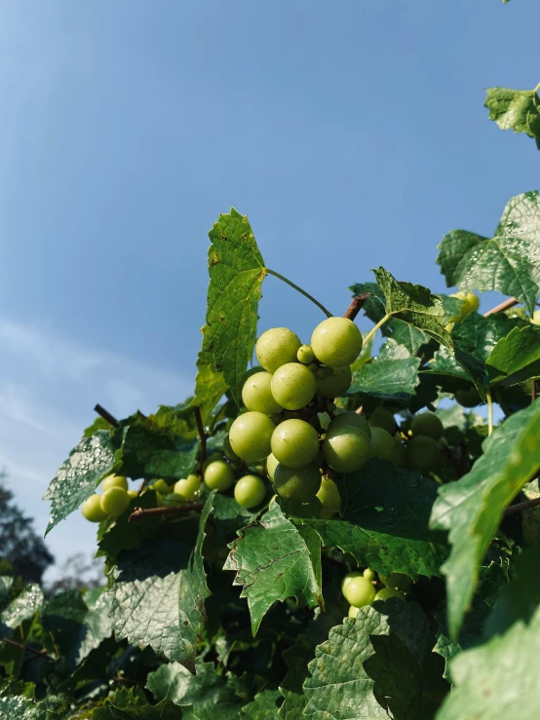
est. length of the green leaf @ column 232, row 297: 9.2 cm
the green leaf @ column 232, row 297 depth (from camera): 37.9 cm
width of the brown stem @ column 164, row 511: 0.4 cm
